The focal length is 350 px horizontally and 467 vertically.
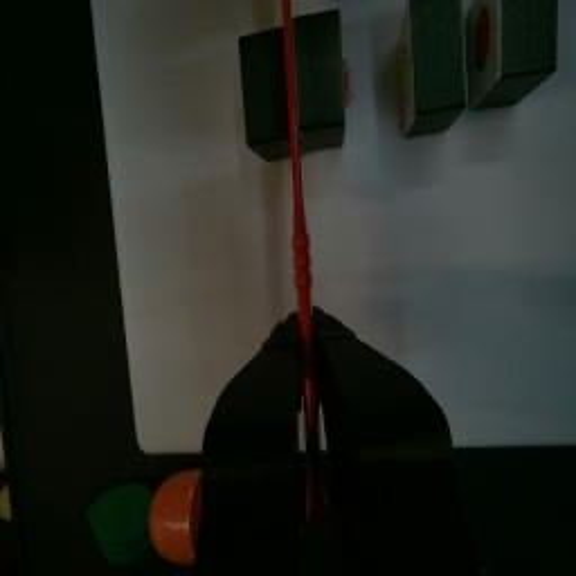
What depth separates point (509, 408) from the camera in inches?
7.05

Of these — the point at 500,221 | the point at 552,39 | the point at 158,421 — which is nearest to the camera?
the point at 552,39

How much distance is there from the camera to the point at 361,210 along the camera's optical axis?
18.7cm

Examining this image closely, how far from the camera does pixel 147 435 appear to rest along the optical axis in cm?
22.5

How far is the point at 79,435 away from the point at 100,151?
0.14 metres

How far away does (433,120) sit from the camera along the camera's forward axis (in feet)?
0.50

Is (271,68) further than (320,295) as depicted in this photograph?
No

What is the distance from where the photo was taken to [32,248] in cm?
23.4

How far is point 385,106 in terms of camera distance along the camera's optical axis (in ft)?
0.59

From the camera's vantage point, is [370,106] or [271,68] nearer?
[271,68]

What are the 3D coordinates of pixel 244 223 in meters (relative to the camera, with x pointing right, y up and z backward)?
(-0.026, 0.027, -0.201)

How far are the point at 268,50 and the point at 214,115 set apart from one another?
62 millimetres

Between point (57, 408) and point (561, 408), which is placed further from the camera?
point (57, 408)

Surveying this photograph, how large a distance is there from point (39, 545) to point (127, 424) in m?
0.11

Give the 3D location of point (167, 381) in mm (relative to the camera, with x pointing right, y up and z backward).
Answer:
(-77, -44, -219)

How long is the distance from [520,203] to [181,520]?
0.22m

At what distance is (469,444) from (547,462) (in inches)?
1.48

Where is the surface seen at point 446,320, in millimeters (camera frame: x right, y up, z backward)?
(81, -13, -182)

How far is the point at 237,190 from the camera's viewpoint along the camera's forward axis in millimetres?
200

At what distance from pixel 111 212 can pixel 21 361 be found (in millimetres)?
109

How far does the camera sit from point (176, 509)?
206mm

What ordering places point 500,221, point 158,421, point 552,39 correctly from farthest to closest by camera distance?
point 158,421
point 500,221
point 552,39

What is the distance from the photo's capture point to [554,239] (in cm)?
16.8
